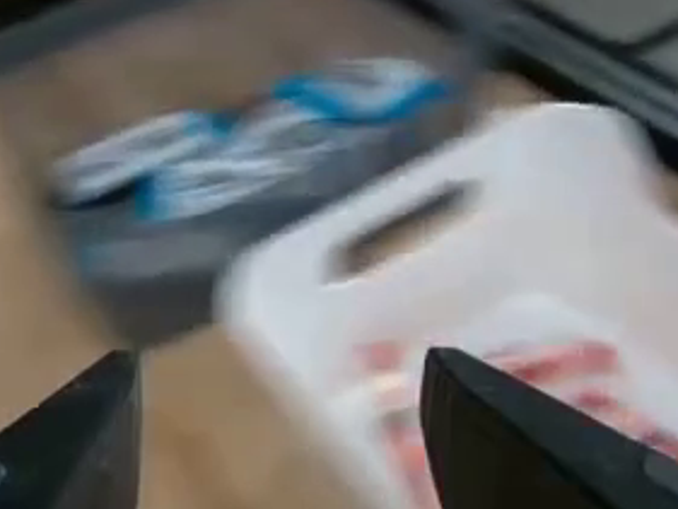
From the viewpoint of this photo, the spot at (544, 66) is 391 mm away.
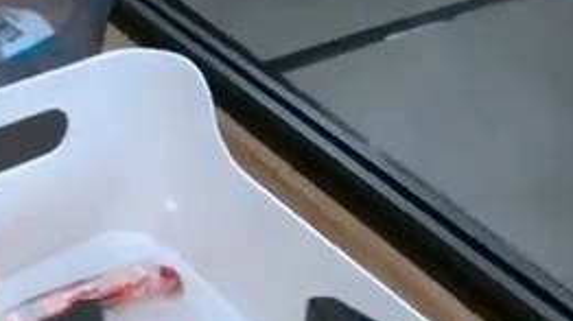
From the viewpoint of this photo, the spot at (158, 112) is 244 mm away.
